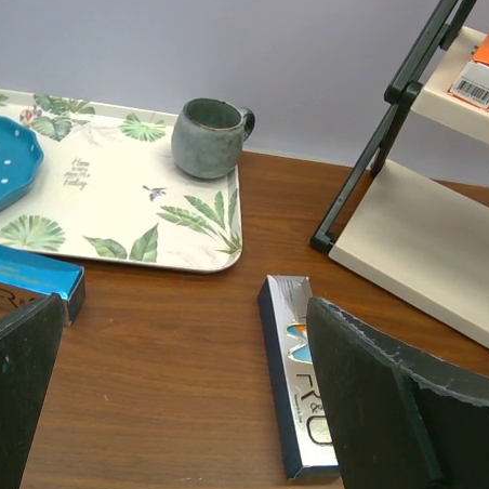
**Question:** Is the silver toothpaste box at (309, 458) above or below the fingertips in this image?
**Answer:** below

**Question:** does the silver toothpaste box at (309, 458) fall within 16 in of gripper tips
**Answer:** yep

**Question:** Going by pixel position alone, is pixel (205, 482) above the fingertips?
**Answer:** nope

